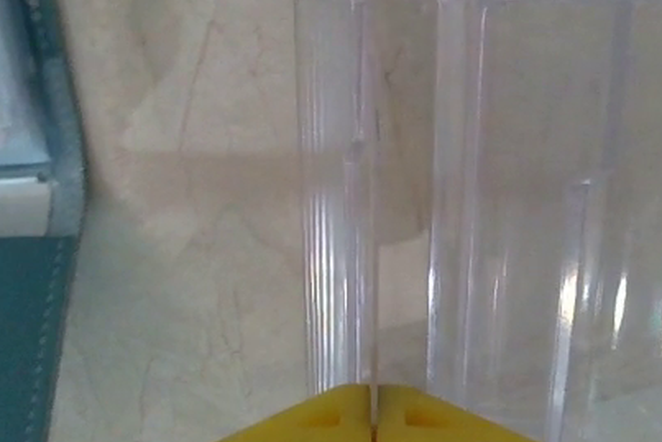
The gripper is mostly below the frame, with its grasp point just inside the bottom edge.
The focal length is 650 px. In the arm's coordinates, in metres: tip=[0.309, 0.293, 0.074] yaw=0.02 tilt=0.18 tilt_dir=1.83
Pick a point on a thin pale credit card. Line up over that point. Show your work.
Thin pale credit card: pixel (372, 326)
Spot straight below the gripper: (383, 258)
Offset right in the picture: about -0.002 m
Offset up in the picture: about -0.017 m
Picture right, in the arm's axes = (cos(yaw), sin(yaw)) = (cos(0.02), sin(0.02)) = (1.000, 0.020)
Picture up, in the arm's axes = (-sin(yaw), cos(yaw)) = (-0.020, 1.000)
Move = offset right * picture right + offset up * picture up = -0.002 * (1.000, 0.020) + (-0.017) * (-0.020, 1.000) = (-0.002, -0.017) m
Goal = tip + move = (0.309, 0.293) + (-0.002, -0.017) = (0.307, 0.276) m
Length of the move = sqrt((-0.002)^2 + (-0.017)^2) = 0.017 m
Lined up already (within 0.02 m)? 0.017 < 0.02, so yes
